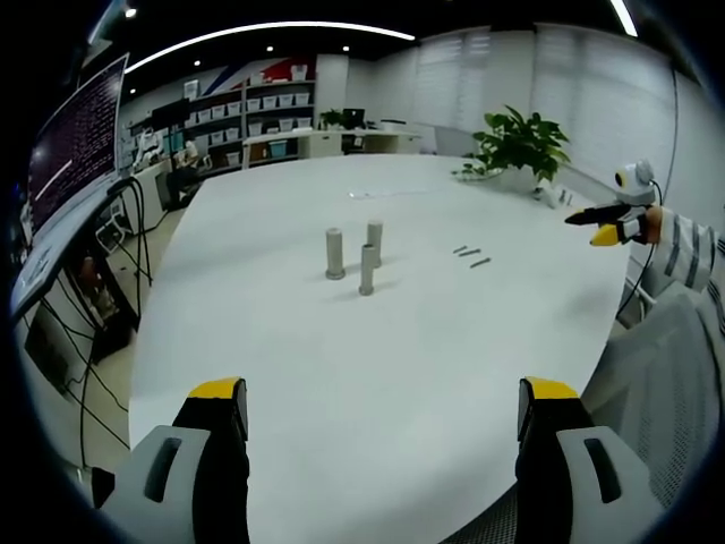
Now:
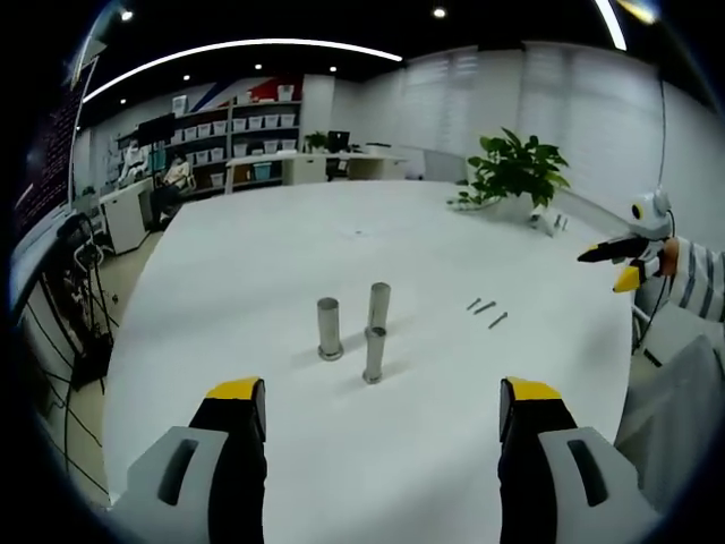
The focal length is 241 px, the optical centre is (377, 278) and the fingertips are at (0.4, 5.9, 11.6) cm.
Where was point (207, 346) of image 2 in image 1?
[234, 277]
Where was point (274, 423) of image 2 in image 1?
[280, 329]
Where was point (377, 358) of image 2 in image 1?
[369, 272]
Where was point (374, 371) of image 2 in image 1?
[367, 284]
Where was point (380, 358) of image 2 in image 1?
[372, 272]
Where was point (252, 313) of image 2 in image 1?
[272, 252]
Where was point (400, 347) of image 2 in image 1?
[392, 272]
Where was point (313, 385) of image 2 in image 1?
[318, 296]
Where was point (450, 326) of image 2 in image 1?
[437, 263]
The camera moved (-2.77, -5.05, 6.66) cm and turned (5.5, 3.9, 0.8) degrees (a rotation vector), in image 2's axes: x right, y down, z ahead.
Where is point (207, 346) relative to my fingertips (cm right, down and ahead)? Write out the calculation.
Same point in image 1: (234, 277)
Lens distortion: too large to triangulate
Estimated depth ≈ 21.4 cm
Right of the camera ≈ -19.1 cm
Down from the camera ≈ 7.7 cm
From the fingertips = (right, down, depth) - fingertips = (-19.1, 7.7, 21.4) - (0.4, 5.9, 11.6) = (-19.5, 1.8, 9.8) cm
Between the fingers? no
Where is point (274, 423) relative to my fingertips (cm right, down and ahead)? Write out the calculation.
Same point in image 1: (280, 329)
Lens distortion: too large to triangulate
Estimated depth ≈ 16.3 cm
Right of the camera ≈ -8.7 cm
Down from the camera ≈ 12.3 cm
From the fingertips = (right, down, depth) - fingertips = (-8.7, 12.3, 16.3) - (0.4, 5.9, 11.6) = (-9.1, 6.4, 4.7) cm
Between the fingers? no
